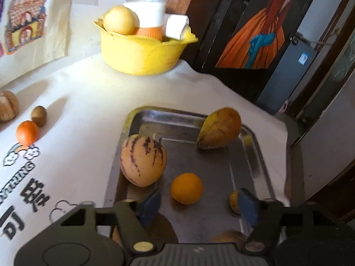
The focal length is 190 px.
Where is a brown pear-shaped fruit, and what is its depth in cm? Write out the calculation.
Position in the image: (220, 128)
Edge pixels: (197, 137), (241, 120)
Span in the image = √((241 - 197)² + (137 - 120)²) = 47 px
Physical span ≈ 6.7 cm
Distance = focal length × physical span / span in the image = 190 × 6.7 / 47 = 27.1 cm
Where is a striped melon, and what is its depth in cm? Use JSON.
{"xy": [143, 160], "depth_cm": 17.9}
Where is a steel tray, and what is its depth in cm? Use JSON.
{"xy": [187, 122], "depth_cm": 29.8}
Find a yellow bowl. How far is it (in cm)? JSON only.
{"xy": [143, 50], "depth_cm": 28.4}
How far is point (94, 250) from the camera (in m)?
0.052
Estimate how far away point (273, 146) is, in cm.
35.8
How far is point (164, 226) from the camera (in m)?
0.145
